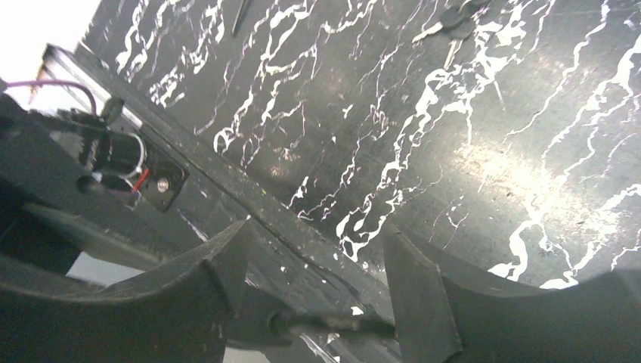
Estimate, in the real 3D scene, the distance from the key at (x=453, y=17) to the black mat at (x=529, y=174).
The straight-line distance between the key at (x=453, y=17) and the black mat at (x=529, y=174) is 17.3 cm.
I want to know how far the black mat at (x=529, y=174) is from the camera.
Measured from the camera, the black mat at (x=529, y=174) is 29.4 cm away.
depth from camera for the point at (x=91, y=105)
In camera coordinates, the point at (x=91, y=105) has a depth of 53.3 cm.
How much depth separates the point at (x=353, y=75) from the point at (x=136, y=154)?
The point at (x=136, y=154) is farther from the camera than the point at (x=353, y=75) by 8.9 cm.
